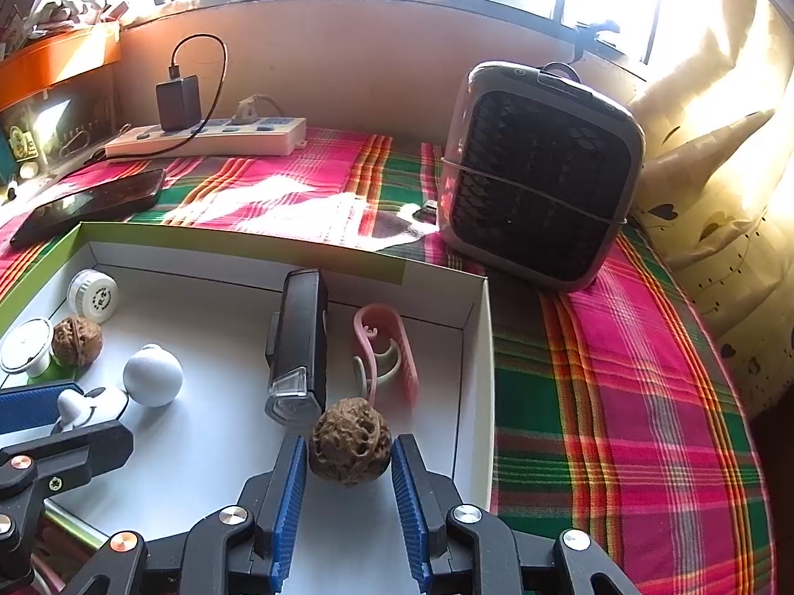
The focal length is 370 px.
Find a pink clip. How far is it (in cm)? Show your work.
Pixel: (379, 326)
Edge pixels: (354, 362), (411, 352)
Apparent span = √((411 − 354)² + (362 − 352)²) = 58 px
Real span ≈ 2.4 cm
Depth = focal length × real span / apparent span = 370 × 2.4 / 58 = 15.3 cm
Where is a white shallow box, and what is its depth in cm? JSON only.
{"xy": [200, 293], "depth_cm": 19.0}
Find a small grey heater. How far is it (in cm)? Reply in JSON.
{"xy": [542, 156], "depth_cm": 15.7}
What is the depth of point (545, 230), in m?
0.181
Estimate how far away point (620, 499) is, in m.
0.126
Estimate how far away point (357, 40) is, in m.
0.346
